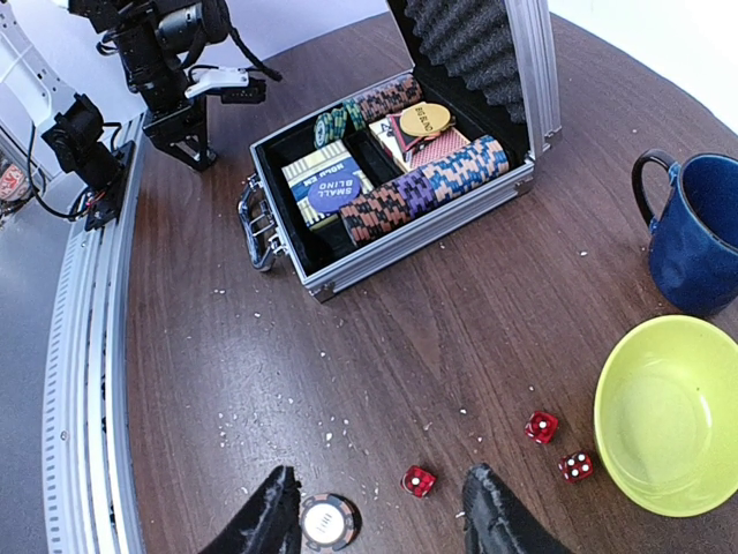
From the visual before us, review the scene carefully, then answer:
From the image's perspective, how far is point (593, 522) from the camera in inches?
6.97

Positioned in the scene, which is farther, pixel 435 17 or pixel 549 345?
pixel 435 17

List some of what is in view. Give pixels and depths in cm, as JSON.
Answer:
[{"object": "grey chip", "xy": [329, 522], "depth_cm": 21.2}]

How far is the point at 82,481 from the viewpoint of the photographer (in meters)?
0.262

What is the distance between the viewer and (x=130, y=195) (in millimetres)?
481

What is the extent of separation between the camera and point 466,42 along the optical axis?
0.933 feet

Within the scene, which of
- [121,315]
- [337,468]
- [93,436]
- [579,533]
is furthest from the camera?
[121,315]

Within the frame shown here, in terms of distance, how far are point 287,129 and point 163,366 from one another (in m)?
0.271

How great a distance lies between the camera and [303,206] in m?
0.333

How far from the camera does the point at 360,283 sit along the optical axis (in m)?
0.308

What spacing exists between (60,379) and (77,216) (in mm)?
283

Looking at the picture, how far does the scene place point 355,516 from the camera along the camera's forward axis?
0.215 metres

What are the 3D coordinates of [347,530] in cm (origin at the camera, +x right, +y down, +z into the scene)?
(-1.7, 15.9, 20.7)

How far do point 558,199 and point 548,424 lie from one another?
0.624 feet

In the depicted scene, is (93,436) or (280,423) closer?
(280,423)

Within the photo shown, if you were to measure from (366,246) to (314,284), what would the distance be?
0.154 ft

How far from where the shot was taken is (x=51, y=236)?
0.503 metres

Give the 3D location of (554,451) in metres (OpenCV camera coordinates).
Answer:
(0.111, 0.110, 0.208)
